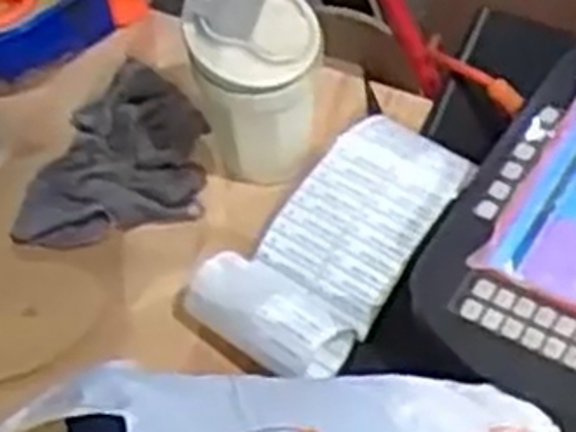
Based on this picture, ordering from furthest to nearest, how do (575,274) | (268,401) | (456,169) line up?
1. (456,169)
2. (575,274)
3. (268,401)

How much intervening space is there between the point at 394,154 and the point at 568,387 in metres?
0.240

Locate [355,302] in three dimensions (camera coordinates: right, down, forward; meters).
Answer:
(0.046, 0.058, 0.890)

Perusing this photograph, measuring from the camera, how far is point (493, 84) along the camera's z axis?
954 millimetres

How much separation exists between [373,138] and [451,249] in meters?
0.133

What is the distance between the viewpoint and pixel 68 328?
91.5 cm

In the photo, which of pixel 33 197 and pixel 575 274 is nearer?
pixel 575 274

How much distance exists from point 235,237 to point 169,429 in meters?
0.243

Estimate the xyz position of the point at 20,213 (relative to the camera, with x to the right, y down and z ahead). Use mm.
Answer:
(-191, -2, 957)

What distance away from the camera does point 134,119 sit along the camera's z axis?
976mm

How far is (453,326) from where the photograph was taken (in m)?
0.824

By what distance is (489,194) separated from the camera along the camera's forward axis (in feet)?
2.824

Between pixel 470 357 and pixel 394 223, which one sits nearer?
pixel 470 357

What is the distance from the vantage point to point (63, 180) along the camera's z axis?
93.6 cm

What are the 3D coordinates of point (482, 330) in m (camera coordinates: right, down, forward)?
(0.121, 0.071, 0.814)

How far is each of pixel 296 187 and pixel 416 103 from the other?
127 millimetres

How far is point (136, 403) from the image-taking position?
734 mm

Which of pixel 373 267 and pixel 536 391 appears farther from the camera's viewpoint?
pixel 373 267

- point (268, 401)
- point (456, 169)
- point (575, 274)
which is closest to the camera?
point (268, 401)

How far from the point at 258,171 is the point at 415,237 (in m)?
0.144

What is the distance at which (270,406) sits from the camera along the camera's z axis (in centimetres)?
74.2

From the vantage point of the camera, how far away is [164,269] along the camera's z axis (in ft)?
3.121

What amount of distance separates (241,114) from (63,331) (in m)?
0.193
